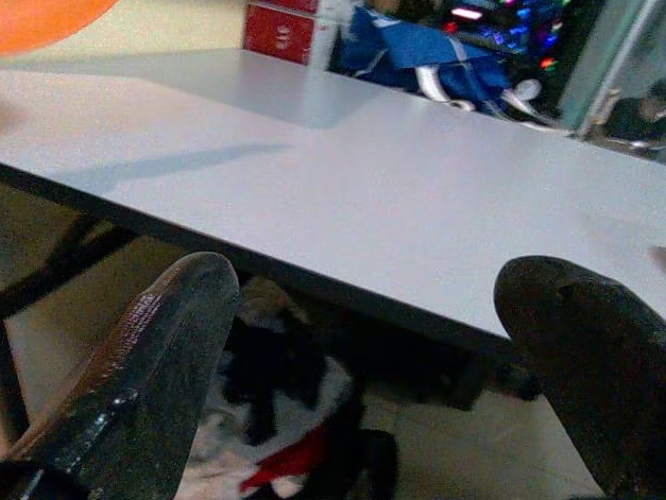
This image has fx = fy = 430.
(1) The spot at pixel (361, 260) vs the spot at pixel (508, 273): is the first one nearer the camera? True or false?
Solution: False
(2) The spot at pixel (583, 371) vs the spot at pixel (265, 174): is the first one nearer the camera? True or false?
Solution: True
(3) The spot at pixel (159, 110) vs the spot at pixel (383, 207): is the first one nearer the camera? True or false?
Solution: False
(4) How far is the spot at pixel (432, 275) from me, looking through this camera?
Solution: 11 inches
